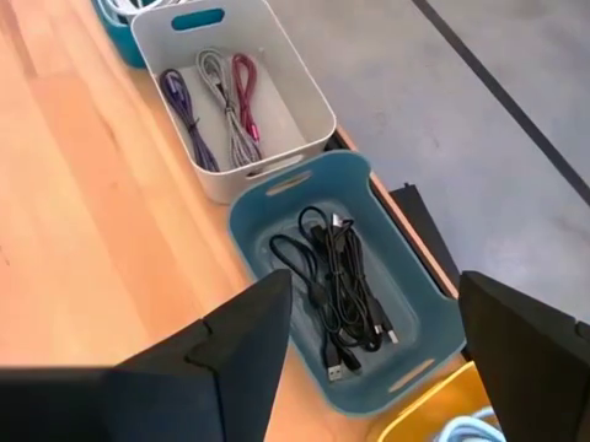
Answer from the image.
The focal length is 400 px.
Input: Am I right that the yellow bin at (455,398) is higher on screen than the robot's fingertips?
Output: No
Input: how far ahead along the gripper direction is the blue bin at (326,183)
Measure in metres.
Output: 0.286 metres
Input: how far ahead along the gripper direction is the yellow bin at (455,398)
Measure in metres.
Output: 0.183 metres
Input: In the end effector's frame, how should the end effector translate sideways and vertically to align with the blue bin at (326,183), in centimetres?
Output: Left 2.7 centimetres, then down 5.0 centimetres
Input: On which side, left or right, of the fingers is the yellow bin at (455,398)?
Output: Right
